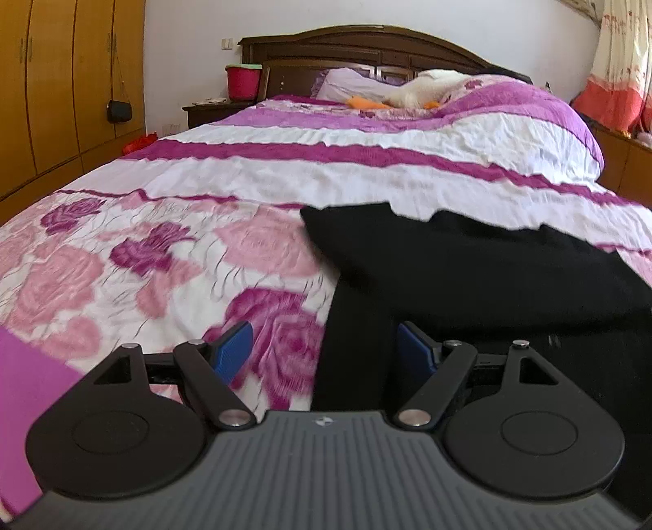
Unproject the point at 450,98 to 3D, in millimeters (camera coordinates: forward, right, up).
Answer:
(1163, 567, 710)

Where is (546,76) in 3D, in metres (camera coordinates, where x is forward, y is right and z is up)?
(1.607, 1.740, 1.409)

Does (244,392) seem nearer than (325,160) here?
Yes

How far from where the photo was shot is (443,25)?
1583 millimetres

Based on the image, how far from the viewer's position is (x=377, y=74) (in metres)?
1.77

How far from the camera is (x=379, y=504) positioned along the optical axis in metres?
0.04

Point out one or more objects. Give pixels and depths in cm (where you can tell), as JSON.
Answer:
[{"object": "dark wooden headboard", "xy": [367, 45], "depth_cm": 170.9}, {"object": "red bucket", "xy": [243, 82], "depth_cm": 175.1}, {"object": "black garment", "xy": [469, 265], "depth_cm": 24.0}, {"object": "wooden wardrobe", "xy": [61, 90]}, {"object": "white plush toy", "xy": [424, 92], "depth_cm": 134.8}, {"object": "flowered bedspread", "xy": [143, 253], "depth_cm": 25.7}]

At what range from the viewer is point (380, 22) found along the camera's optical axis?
1.64 meters

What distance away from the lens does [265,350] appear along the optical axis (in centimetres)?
17.9

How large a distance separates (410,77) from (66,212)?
208.5 cm

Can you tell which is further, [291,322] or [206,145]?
[206,145]

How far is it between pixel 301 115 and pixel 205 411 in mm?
1325

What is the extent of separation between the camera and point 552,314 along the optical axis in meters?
0.20

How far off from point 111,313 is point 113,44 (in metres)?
2.44

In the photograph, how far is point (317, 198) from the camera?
0.39m

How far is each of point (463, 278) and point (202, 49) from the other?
248.2 centimetres

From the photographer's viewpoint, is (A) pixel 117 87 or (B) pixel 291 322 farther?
(A) pixel 117 87

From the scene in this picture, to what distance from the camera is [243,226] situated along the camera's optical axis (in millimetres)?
308
